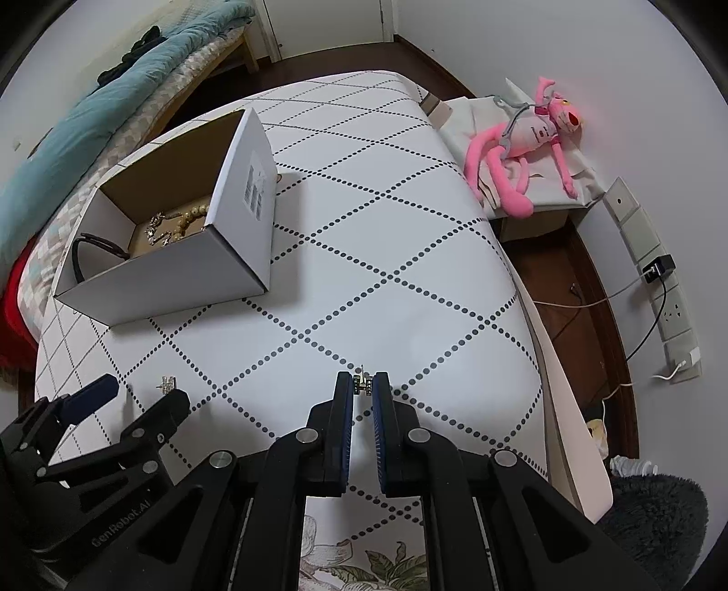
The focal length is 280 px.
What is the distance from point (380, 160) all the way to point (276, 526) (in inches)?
9.26

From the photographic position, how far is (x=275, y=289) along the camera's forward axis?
173 millimetres

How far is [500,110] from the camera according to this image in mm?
575

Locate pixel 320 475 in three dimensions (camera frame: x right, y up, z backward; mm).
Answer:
(-11, -45, -66)

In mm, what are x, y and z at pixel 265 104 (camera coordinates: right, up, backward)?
(-127, 269, -280)

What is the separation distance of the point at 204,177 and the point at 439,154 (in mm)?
203

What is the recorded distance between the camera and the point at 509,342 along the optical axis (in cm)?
14.2

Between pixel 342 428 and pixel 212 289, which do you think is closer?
pixel 342 428

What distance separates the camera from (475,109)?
579 mm

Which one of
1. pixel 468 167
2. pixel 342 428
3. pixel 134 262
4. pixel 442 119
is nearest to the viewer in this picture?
pixel 342 428

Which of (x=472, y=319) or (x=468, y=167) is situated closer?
(x=472, y=319)

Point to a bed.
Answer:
[91,114]

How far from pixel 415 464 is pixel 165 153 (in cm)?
26.4

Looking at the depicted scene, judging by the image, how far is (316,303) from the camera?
0.17 meters

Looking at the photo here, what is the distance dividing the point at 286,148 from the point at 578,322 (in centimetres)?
72.9

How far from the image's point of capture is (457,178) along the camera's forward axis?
193mm

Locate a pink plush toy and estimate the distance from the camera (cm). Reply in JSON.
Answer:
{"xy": [533, 137], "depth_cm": 47.3}

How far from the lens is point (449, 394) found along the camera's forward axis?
13.8 cm

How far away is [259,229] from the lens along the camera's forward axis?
0.16 metres
